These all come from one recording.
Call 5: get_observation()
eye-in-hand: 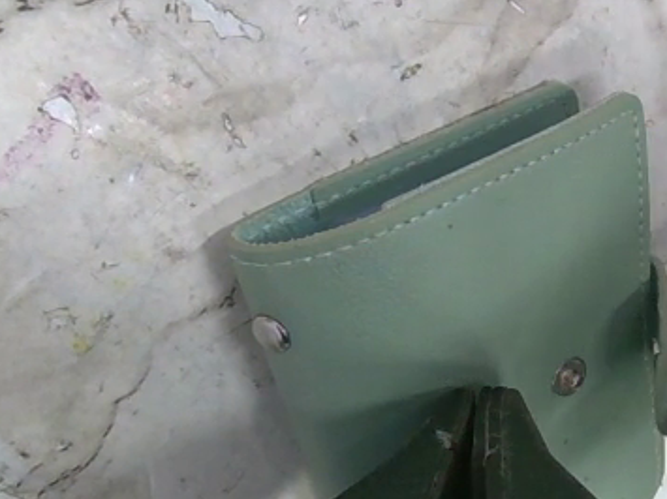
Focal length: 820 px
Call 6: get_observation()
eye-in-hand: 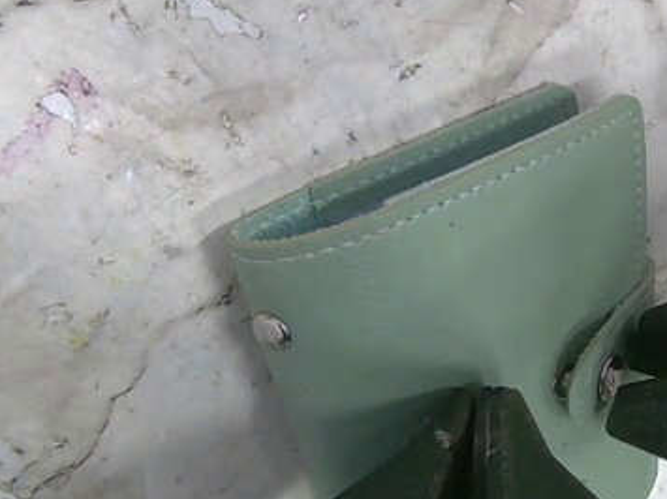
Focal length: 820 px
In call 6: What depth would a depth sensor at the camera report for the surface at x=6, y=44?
The depth is 112 mm.
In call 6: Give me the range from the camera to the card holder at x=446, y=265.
Around 131 mm.
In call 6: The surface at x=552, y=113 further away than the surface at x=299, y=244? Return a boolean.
true
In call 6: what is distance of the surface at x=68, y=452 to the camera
Roughly 130 mm.
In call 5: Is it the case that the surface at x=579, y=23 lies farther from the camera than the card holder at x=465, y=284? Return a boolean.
true
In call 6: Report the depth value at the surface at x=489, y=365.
Around 144 mm.
